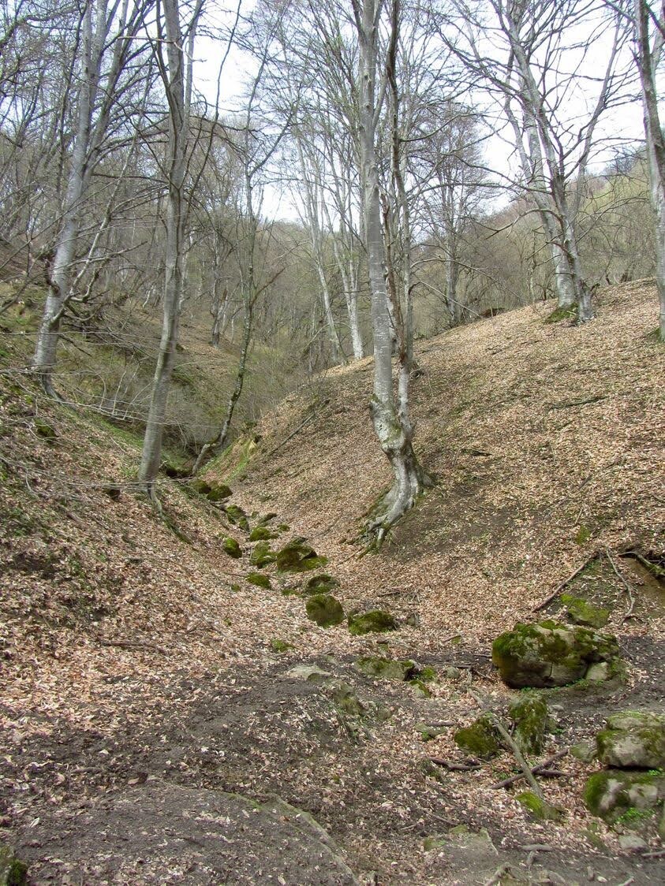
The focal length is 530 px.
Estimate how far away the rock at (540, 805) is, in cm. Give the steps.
Endpoints: (519, 794), (557, 821)
Physical span: about 31.0 cm
Apparent span = sqrt((557 - 519)^2 + (821 - 794)^2) = 47 px
Distance from the camera = focal length * physical span / apparent span = 530 * 31.0 / 47 = 349.6 cm
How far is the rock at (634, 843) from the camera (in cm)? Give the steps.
Endpoints: (618, 843), (646, 843)
Physical span: about 16.2 cm
Apparent span = 646 - 618 = 28 px
Distance from the camera = focal length * physical span / apparent span = 530 * 16.2 / 28 = 306.6 cm
